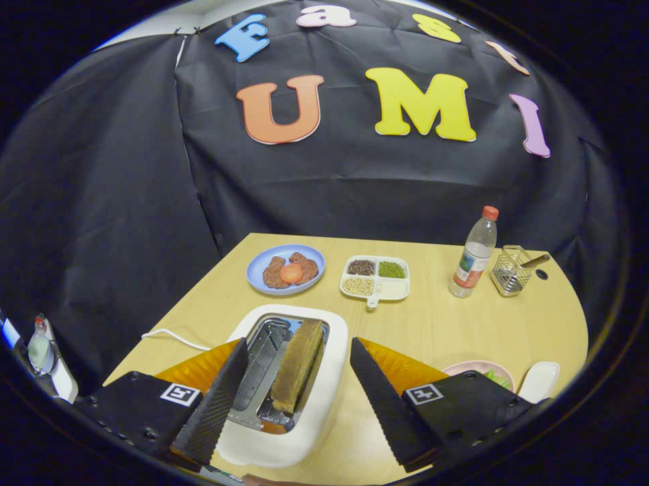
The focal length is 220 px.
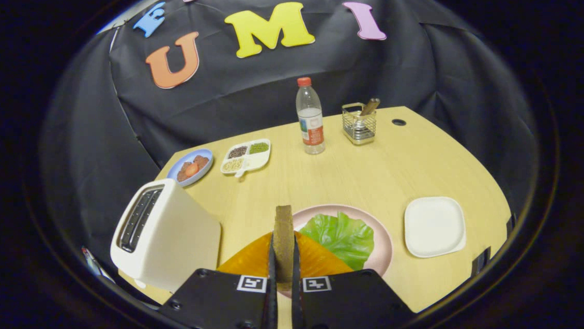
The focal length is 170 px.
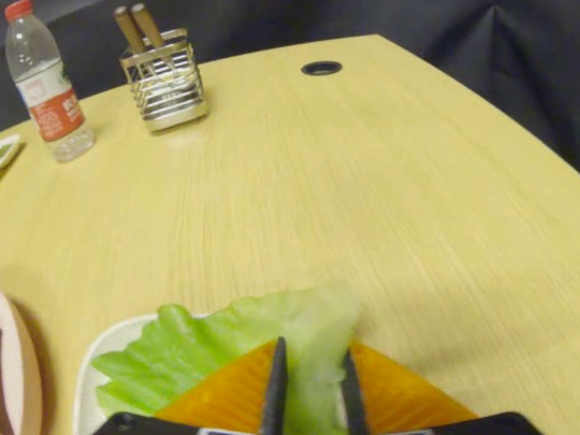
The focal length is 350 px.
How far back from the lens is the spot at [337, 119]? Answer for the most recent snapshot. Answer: Its depth is about 338 mm.
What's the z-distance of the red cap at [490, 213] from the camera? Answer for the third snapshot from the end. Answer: The red cap at [490, 213] sits about 318 mm away.
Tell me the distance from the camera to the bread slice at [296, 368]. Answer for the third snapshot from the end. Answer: The depth is 119 mm.
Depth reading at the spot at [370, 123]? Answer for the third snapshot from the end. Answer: The camera is 595 mm from the spot at [370, 123].
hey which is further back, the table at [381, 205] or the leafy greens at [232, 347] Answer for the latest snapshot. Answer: I'd go with the table.
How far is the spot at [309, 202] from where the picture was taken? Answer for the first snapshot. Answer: I'd estimate 769 mm.
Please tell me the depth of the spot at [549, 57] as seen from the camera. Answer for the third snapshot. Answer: Approximately 489 mm.
